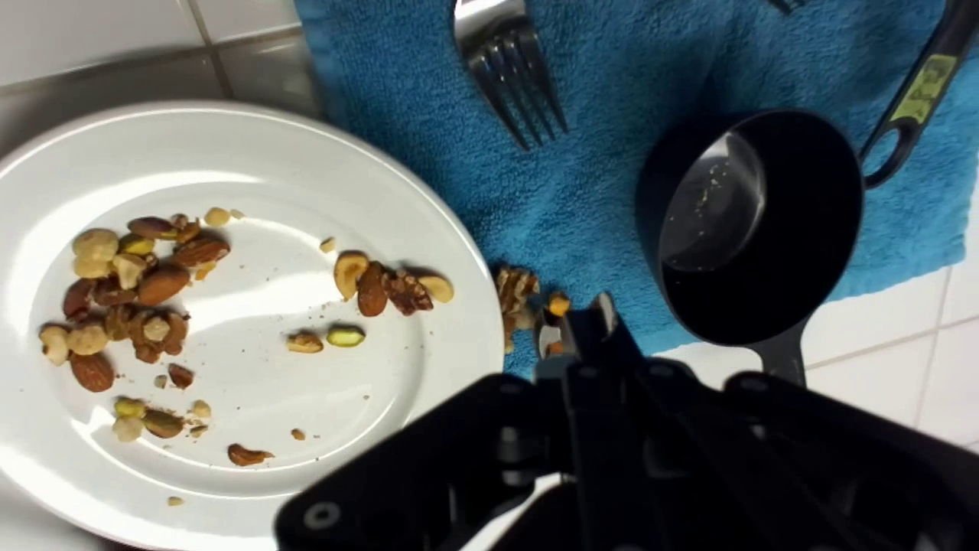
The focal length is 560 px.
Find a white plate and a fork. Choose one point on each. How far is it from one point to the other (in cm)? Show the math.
White plate: at (161, 159), depth ≈ 19.2 cm
Fork: at (498, 44), depth ≈ 21.0 cm
Difference across the image ≈ 12.4 cm
Depth difference = 21.0 - 19.2 = 1.8 cm
Total distance = √(difference across the image² + depth difference²) = √(12.4² + 1.8²) = 12.5 cm
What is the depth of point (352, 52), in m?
0.20
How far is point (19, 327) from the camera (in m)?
0.21
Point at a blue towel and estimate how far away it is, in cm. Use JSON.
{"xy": [658, 62], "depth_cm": 22.6}
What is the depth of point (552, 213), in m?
0.25
